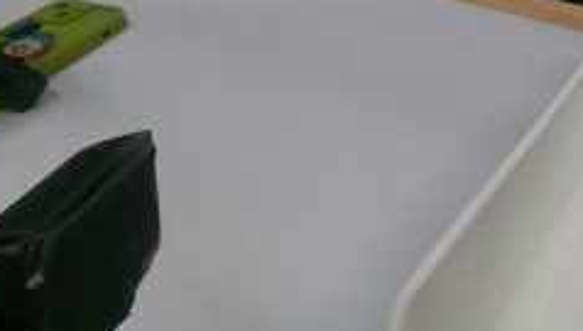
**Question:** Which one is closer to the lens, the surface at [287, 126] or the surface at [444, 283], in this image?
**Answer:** the surface at [444, 283]

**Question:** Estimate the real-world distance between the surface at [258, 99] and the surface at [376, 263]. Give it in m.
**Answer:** about 0.148 m

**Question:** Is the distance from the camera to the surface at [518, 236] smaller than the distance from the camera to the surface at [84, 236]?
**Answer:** no

